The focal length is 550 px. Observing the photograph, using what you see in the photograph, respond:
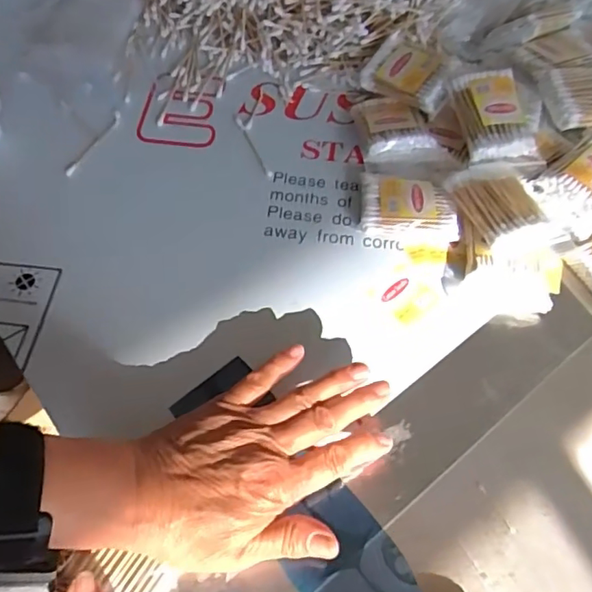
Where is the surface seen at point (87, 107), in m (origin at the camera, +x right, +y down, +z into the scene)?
(-0.189, -0.170, 0.497)

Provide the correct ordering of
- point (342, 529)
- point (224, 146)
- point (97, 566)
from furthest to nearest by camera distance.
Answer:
point (224, 146)
point (342, 529)
point (97, 566)

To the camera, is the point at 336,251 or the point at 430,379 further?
the point at 336,251

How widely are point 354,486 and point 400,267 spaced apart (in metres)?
0.168

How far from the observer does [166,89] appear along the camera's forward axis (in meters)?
0.512

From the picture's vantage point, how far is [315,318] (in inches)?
15.82

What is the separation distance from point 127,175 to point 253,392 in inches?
9.41

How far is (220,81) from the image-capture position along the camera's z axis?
1.696ft

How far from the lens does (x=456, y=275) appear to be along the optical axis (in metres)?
0.425

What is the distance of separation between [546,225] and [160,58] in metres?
0.383

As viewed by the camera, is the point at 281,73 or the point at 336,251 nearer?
the point at 336,251

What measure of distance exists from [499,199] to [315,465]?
0.774 ft

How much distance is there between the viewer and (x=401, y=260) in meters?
0.430

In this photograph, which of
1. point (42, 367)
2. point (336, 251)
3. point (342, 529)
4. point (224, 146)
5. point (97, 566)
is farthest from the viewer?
point (224, 146)

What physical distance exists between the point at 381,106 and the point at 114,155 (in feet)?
0.773

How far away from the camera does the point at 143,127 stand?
0.486 m

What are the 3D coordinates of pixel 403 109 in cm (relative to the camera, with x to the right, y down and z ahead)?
(9.3, -16.1, 47.4)

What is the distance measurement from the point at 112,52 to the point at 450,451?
46.9cm

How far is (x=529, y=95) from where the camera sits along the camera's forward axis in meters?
0.482

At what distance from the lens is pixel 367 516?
342 millimetres

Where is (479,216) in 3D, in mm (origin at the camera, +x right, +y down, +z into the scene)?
(137, -60, 412)

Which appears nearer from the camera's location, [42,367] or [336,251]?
[42,367]

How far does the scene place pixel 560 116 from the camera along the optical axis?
0.458 meters
